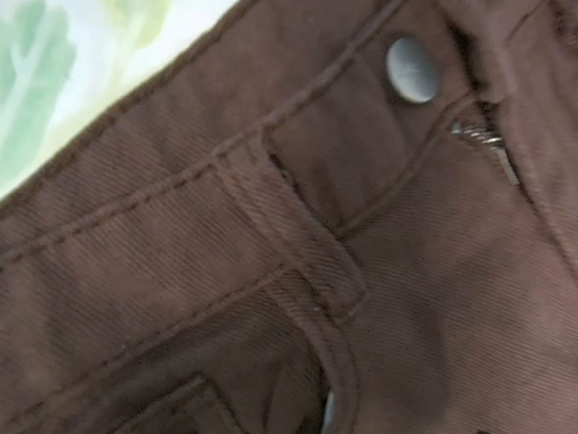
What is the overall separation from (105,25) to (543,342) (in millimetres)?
156

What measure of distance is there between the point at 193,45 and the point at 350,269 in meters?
0.073

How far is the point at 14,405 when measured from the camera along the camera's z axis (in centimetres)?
8.2

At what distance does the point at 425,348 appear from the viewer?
0.092 m

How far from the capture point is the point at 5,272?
0.293 feet

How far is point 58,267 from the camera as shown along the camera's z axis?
0.090 m

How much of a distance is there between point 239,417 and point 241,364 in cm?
1.3

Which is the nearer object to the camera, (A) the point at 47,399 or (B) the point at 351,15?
(A) the point at 47,399

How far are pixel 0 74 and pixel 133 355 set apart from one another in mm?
75

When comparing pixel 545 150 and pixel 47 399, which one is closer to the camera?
pixel 47 399

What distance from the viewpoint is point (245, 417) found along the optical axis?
0.287ft

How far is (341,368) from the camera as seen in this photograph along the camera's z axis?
3.53 inches

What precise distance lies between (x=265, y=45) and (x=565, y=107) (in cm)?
10.4

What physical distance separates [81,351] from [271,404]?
1.88 inches

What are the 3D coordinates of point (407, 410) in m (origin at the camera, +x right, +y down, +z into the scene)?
(0.034, 0.052, 0.088)

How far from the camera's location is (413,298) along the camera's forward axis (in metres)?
0.096

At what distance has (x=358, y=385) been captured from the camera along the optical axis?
8.9 centimetres

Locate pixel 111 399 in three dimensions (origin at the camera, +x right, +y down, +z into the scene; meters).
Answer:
(-0.043, 0.042, 0.084)

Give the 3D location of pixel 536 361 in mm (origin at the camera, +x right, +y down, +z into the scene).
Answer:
(80, 43, 93)

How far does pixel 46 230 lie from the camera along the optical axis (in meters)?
0.092
